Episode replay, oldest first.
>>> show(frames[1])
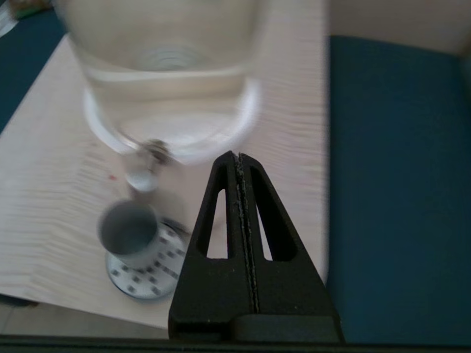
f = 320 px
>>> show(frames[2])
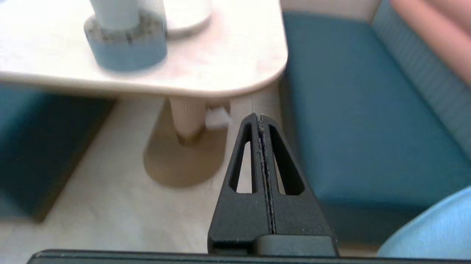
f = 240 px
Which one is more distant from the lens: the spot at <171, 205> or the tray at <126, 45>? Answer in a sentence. It's the spot at <171, 205>.
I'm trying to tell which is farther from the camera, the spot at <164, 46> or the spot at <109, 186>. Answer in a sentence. The spot at <109, 186> sits farther back.
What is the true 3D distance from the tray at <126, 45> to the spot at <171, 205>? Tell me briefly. Estimated: 74.2 centimetres.
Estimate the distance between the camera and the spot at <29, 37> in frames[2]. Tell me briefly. Depth: 43.3 centimetres.
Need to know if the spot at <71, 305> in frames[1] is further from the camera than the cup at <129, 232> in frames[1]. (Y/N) Y
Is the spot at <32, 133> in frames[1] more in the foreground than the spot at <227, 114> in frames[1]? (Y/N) N
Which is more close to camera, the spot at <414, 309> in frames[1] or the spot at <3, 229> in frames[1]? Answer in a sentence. The spot at <3, 229> in frames[1] is the nearer one.
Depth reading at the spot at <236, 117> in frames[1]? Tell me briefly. Maybe 36.5 centimetres.
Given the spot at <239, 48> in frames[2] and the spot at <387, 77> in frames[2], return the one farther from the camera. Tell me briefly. the spot at <387, 77> in frames[2]
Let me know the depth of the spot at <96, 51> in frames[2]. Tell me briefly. Around 36.6 centimetres.
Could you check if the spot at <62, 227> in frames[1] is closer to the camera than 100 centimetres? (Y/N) Y
